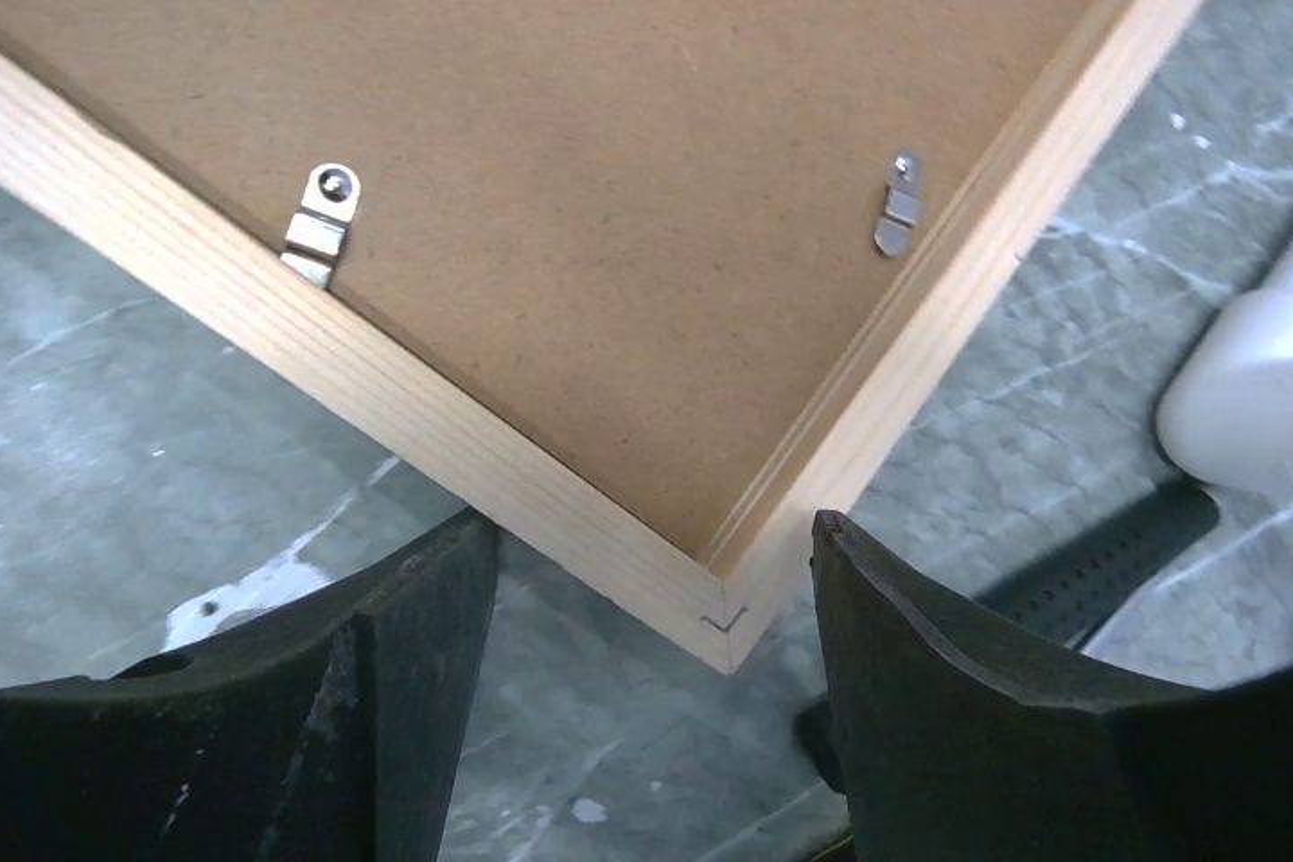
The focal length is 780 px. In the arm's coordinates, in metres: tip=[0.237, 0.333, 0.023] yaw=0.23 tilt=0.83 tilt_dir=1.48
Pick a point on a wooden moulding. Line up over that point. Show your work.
Wooden moulding: pixel (665, 507)
Spot straight below the gripper: (652, 525)
Error right in the image ≈ 0.006 m
Error up in the image ≈ 0.002 m
Image right, in the arm's axes = (cos(yaw), sin(yaw)) = (cos(0.23), sin(0.23)) = (0.974, 0.228)
Image up, in the arm's axes = (-sin(yaw), cos(yaw)) = (-0.228, 0.974)
Move = error right × image right + error up × image up = 0.006 × (0.974, 0.228) + 0.002 × (-0.228, 0.974) = (0.005, 0.003) m
Target = tip + move = (0.237, 0.333) + (0.005, 0.003) = (0.242, 0.336) m
Distance to move = √(0.005² + 0.003²) = 0.006 m
Lined up before moving (within 0.02 m)? 0.006 < 0.02, so yes
